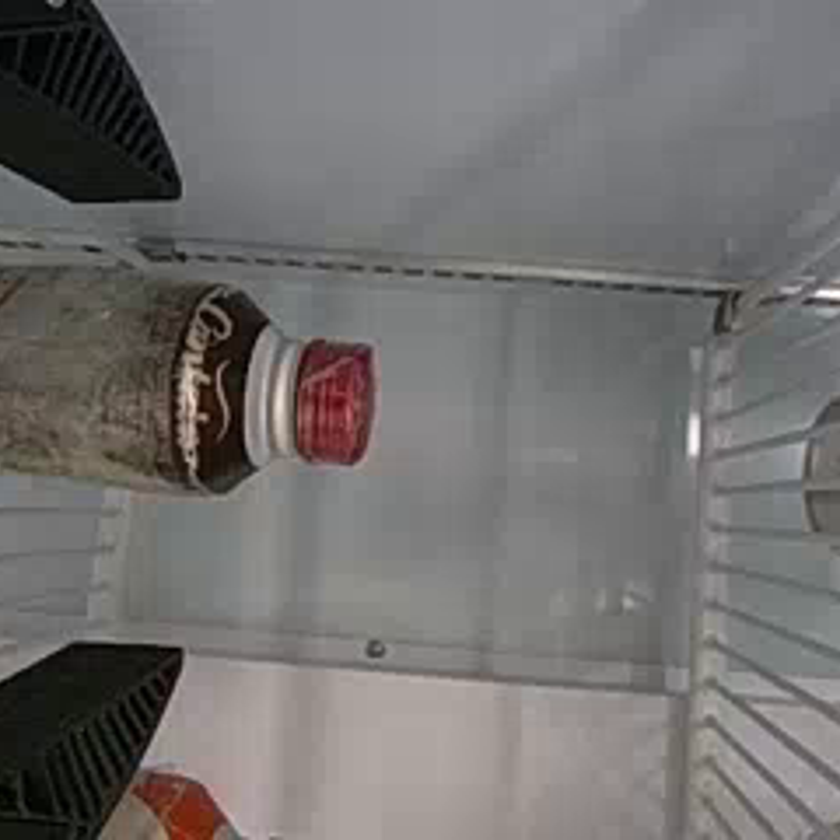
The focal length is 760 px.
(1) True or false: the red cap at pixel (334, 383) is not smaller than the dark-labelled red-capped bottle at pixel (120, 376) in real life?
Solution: False
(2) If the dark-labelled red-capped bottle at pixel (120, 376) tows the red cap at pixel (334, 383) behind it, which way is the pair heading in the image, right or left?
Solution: Left
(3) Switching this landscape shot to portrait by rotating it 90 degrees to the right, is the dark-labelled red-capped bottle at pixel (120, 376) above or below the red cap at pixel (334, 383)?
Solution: Above
